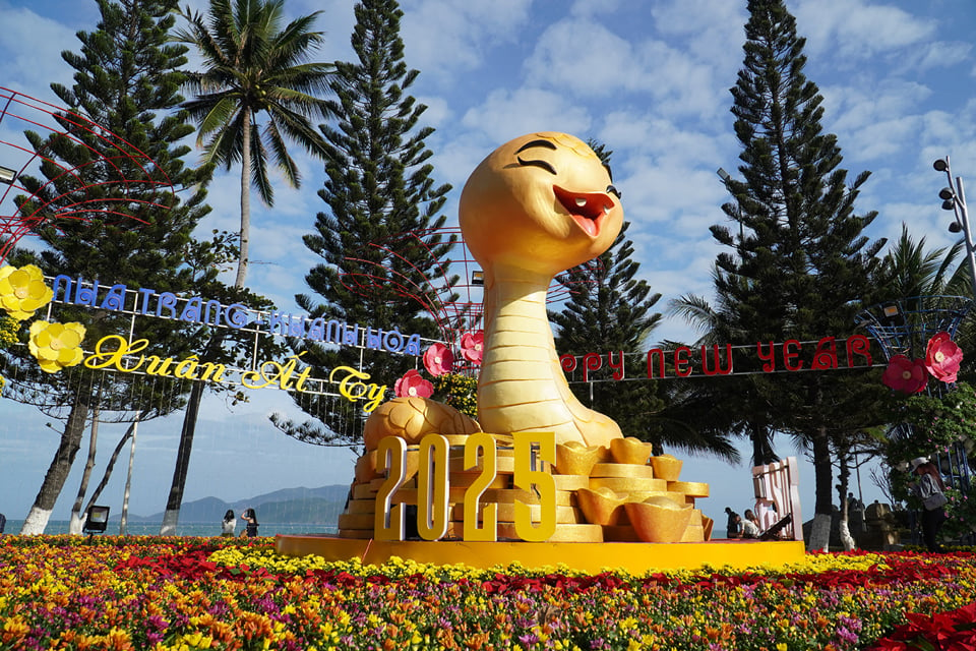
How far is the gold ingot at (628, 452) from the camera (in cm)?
561.7
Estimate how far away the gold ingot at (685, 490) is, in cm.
590.2
